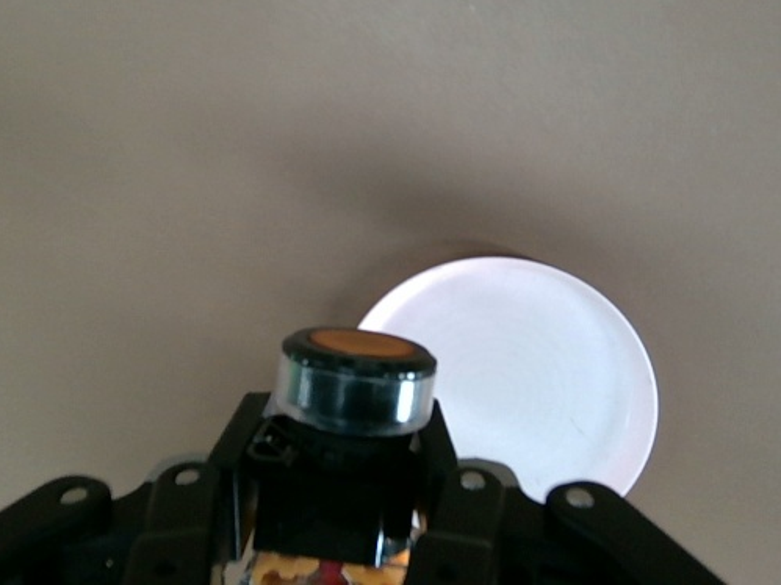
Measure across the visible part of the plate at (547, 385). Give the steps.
Physical span ≈ 17.8 cm
Edges: (447, 263), (624, 493)
Span in pixels = √((624 - 447)² + (493 - 263)²) = 290 px
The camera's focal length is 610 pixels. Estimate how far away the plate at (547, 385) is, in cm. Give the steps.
Distance = focal length × physical span / span in pixels = 610 × 17.8 / 290 = 37.4 cm
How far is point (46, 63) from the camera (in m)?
0.368
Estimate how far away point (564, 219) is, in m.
0.349
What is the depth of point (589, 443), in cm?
36.7
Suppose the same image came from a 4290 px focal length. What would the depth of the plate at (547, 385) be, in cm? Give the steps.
Distance = focal length × physical span / span in pixels = 4290 × 17.8 / 290 = 263.3 cm
